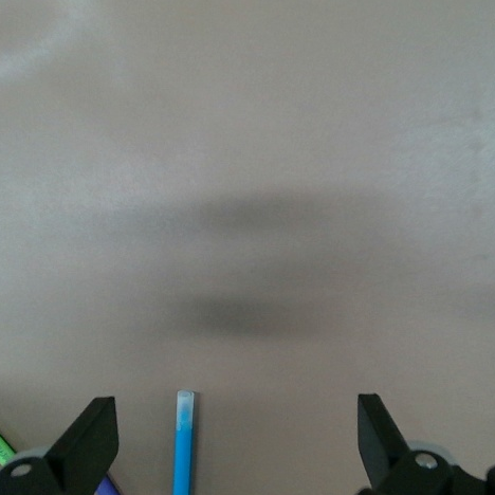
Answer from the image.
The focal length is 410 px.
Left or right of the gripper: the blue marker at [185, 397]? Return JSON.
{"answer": "left"}
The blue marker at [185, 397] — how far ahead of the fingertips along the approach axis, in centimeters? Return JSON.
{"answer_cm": 20.0}
